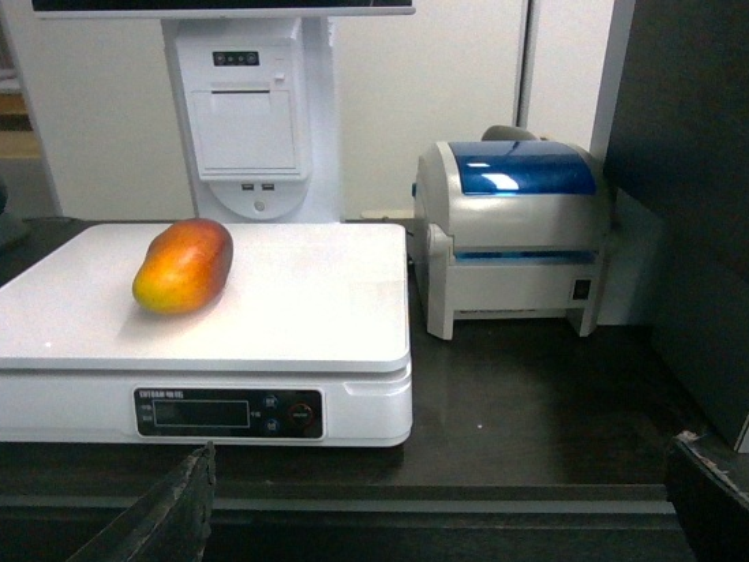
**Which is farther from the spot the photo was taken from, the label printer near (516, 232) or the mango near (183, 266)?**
the label printer

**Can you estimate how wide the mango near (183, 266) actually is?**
0.060m

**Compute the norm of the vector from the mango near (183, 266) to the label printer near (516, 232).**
0.292m

